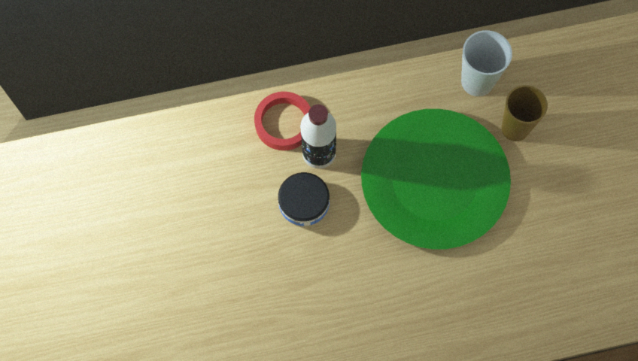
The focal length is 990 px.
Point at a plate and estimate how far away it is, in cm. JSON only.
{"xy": [435, 178], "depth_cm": 166.8}
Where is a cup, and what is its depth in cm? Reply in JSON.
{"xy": [524, 110], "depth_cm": 167.7}
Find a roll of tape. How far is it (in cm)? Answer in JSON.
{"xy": [269, 104], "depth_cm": 170.2}
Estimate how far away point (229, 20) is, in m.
2.21
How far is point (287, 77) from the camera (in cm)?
248.3
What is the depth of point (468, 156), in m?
1.68
